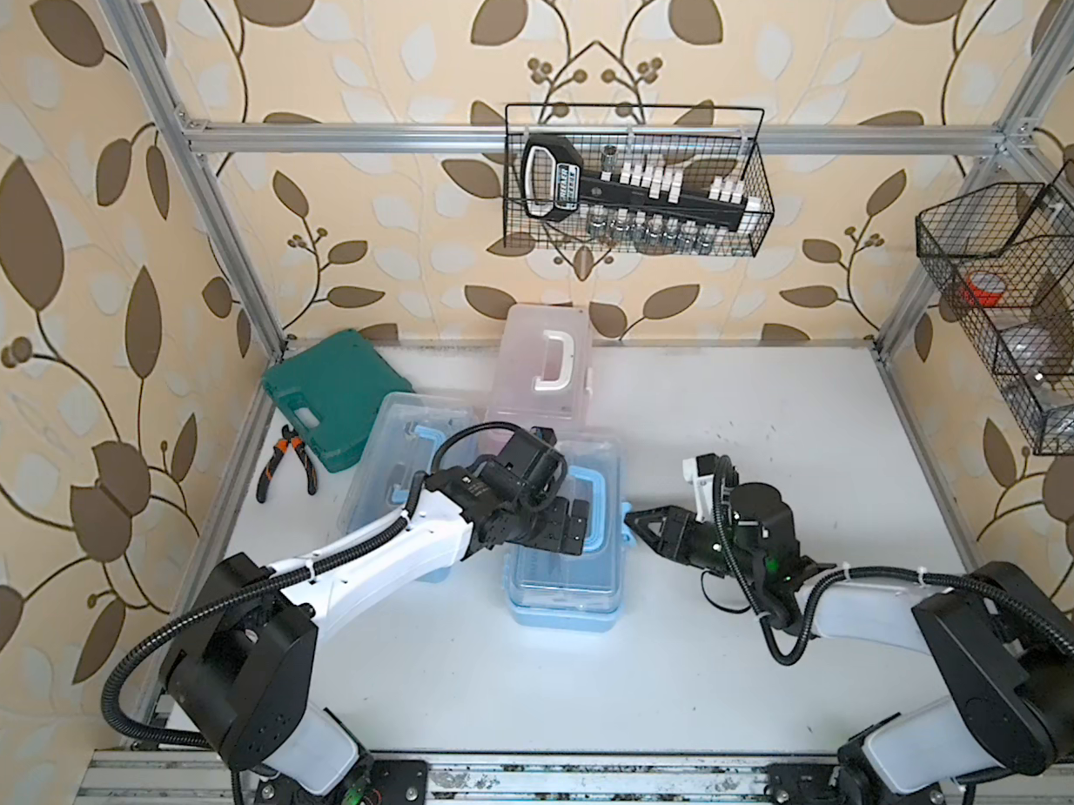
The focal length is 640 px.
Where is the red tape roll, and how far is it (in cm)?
(982, 288), 82.2 cm
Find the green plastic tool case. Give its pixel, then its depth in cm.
(334, 386), 109.2 cm
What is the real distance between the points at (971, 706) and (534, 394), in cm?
66.9
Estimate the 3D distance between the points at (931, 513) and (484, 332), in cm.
81.2
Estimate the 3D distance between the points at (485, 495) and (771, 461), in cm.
62.0
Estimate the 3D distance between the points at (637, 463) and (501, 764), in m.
0.51
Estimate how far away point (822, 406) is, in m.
1.13
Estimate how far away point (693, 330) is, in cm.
124.1
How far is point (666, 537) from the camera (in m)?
0.81
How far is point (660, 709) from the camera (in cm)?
81.8
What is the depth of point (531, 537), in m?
0.74
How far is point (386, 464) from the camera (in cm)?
97.8
